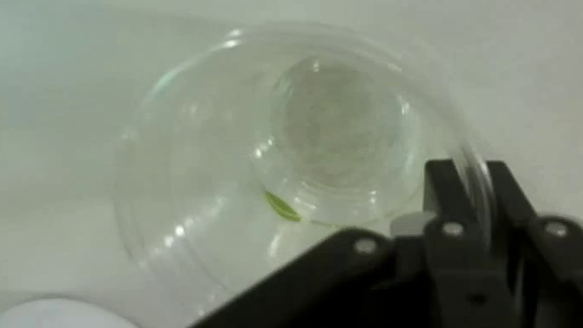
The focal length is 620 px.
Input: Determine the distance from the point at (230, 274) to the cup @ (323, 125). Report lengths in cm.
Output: 7.1
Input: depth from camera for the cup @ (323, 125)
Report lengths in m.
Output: 0.224
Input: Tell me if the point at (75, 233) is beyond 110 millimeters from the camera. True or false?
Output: true
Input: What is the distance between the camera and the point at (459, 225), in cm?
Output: 12.6
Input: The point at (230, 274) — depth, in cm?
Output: 24.8
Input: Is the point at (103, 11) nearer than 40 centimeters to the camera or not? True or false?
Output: true
